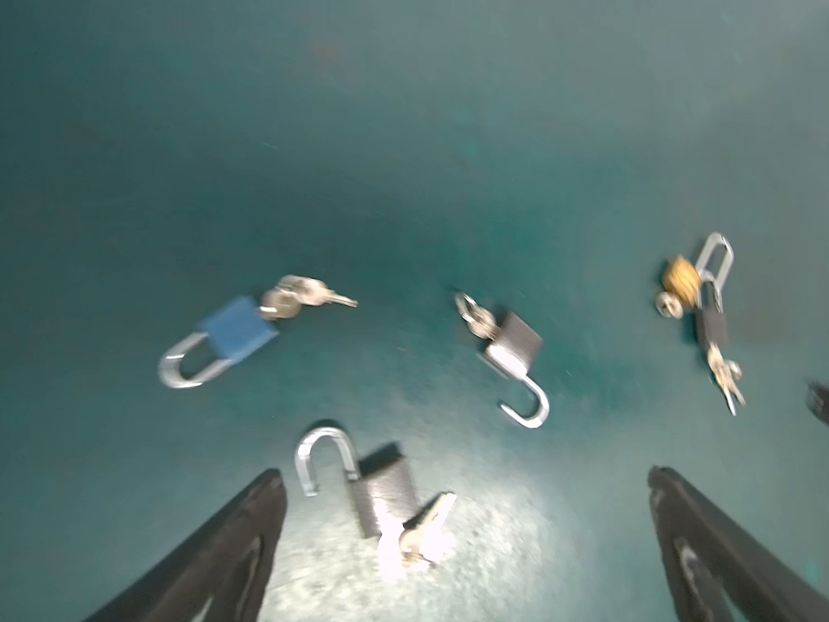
Query: Assuming the fingertips can cover 7.3 cm in a straight line, is the grey padlock near <383, 492> too far for them to reach?
A. Yes
B. No
Result: A
Query: Starting from the grey padlock near <383, 492>, which way in the image do you go to reach the blue padlock near <236, 333>: up or down?
A. up
B. down
Result: A
Query: Would moving right or moving left take the gripper toward the blue padlock near <236, 333>?
A. left
B. right
Result: A
